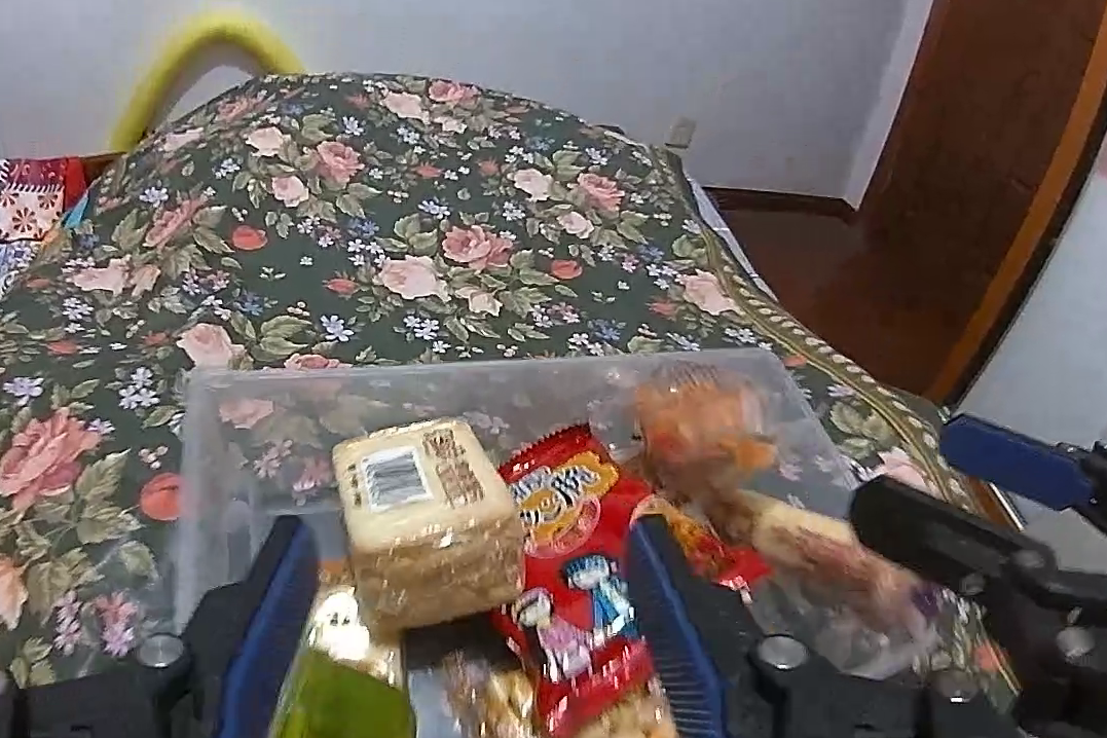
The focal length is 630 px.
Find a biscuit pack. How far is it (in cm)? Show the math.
Location: (422, 524)
Opposite edges: (349, 545), (512, 499)
Apparent size = √((512 − 349)² + (545 − 499)²) = 169 px
True size ≈ 5.3 cm
Distance from the camera = focal length × true size / apparent size = 630 × 5.3 / 169 = 19.8 cm
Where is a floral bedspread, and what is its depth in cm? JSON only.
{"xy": [369, 237], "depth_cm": 50.6}
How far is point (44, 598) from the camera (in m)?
0.21
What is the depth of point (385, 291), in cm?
46.4
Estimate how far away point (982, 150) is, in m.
1.39
